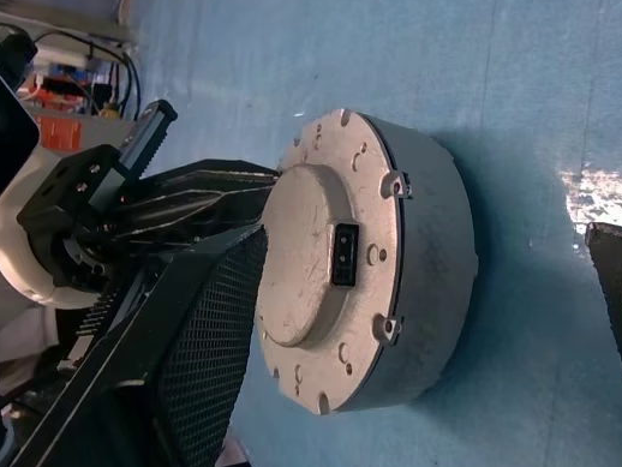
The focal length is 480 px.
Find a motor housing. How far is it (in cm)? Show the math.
Location: (434, 258)
Edges: (357, 410), (379, 120)
Apparent size = √((379 - 357)² + (410 - 120)²) = 291 px
Real size ≈ 8.4 cm
Distance = focal length × real size / apparent size = 480 × 8.4 / 291 = 13.9 cm
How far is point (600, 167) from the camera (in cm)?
11.7
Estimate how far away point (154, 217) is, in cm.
17.5
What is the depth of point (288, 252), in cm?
15.1
